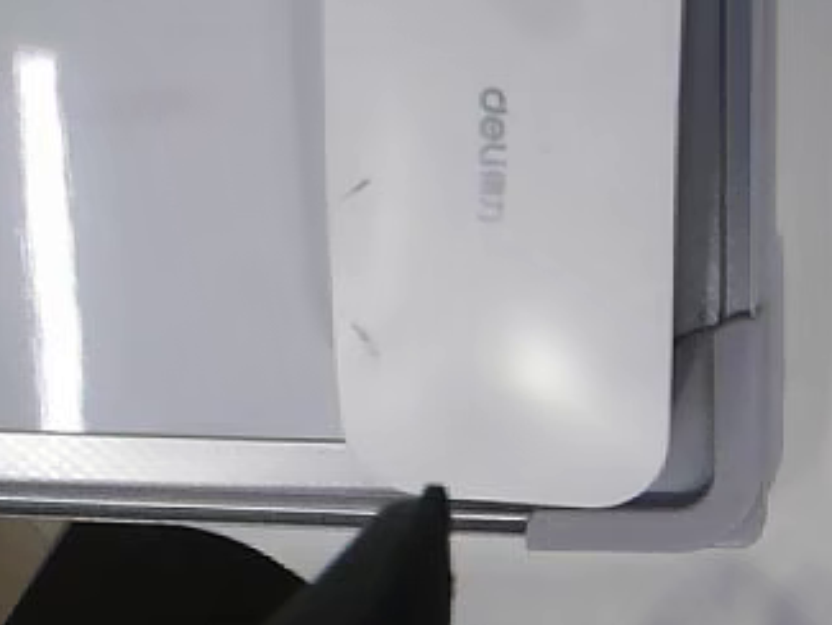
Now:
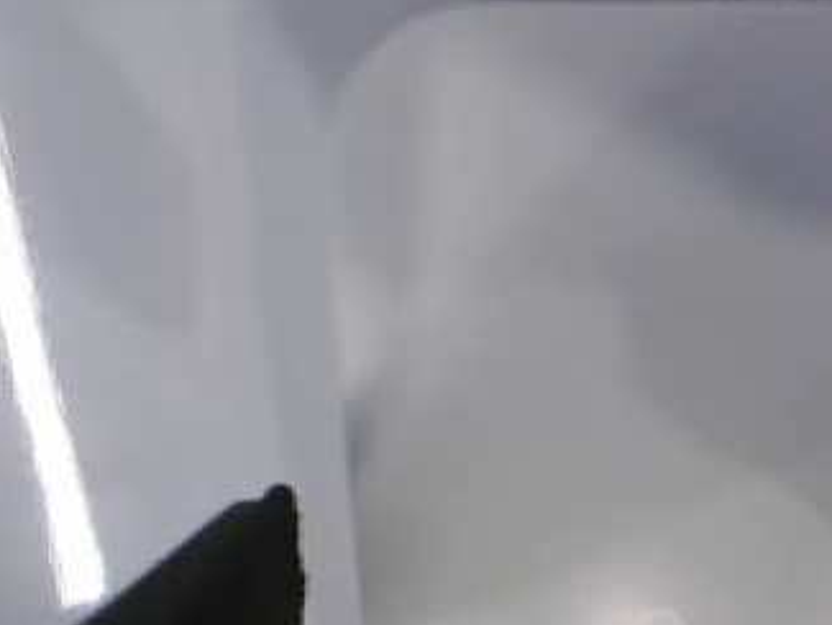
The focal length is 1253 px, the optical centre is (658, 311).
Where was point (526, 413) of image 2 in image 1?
out of view
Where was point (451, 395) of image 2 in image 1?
out of view
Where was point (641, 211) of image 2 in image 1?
out of view
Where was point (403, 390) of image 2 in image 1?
out of view
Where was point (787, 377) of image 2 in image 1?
out of view
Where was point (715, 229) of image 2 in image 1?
out of view
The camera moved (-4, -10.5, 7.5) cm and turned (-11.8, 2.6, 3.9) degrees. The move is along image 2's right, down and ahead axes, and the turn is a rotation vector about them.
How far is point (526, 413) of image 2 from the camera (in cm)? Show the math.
Match in image 1: out of view, so can't triangulate
Depth ≈ 11.6 cm
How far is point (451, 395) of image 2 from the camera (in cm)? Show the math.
Match in image 1: out of view, so can't triangulate
Depth ≈ 11.6 cm
